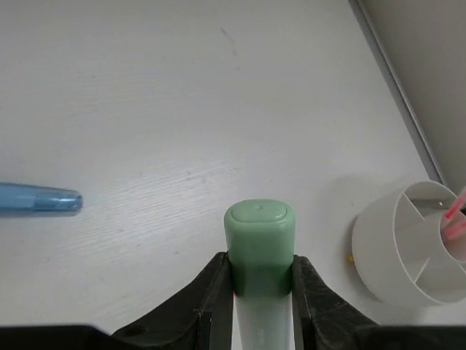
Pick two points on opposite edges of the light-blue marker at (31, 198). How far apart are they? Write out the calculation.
Actual span ≈ 2.7 cm
Edge pixels: (31, 185), (31, 215)
Span in the image = 215 - 185 = 30 px
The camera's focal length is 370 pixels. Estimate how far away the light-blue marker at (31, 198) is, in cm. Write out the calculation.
Distance = focal length · actual span / span in the image = 370 · 2.7 / 30 = 33.3 cm
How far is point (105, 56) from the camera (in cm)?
38.9
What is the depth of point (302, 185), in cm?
46.6
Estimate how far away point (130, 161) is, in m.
0.372
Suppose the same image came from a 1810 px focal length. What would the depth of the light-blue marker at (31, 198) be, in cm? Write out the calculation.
Distance = focal length · actual span / span in the image = 1810 · 2.7 / 30 = 162.9 cm
